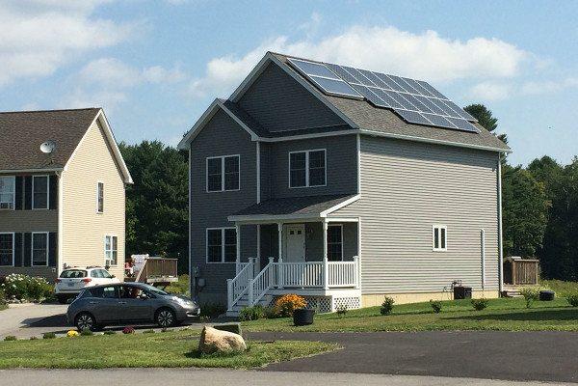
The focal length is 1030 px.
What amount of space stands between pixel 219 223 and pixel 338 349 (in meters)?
20.6

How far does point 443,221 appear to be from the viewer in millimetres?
42688

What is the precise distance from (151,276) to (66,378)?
106 ft

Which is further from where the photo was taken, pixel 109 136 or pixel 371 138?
pixel 109 136

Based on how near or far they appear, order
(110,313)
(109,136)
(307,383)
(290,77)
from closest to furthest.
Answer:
(307,383) < (110,313) < (290,77) < (109,136)

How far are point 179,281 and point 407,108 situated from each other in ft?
92.7

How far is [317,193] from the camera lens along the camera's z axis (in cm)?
4019

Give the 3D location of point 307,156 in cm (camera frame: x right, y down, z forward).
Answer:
(74, -143, 4053)

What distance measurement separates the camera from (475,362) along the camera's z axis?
1930 centimetres

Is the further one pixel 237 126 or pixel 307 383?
pixel 237 126

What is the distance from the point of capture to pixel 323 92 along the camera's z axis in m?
40.2

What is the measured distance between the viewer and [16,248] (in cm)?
5134

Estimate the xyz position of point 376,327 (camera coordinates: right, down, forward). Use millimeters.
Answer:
(2360, 3637, 27750)

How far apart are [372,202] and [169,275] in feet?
55.4

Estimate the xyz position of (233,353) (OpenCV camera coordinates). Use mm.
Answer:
(-1172, 3393, 21688)

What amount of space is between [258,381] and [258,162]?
2362cm

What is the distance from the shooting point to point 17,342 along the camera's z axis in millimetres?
29609

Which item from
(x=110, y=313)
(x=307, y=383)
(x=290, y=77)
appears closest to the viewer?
(x=307, y=383)

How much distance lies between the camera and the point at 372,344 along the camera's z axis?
23.5 m

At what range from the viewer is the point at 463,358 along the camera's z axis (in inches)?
784

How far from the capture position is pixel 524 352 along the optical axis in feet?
66.7

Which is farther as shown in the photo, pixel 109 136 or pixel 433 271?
pixel 109 136

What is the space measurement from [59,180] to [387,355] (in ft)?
109
